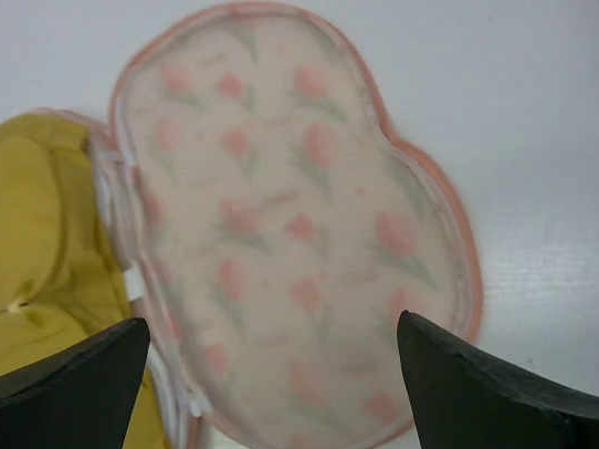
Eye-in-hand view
Q: How far does the TCP still need to travel forward to reach the level of the yellow bra at (x=21, y=231) (millimetres)? Number only.
A: 132
Q: Is the yellow bra at (x=21, y=231) leftwards compared to the claw?
A: Yes.
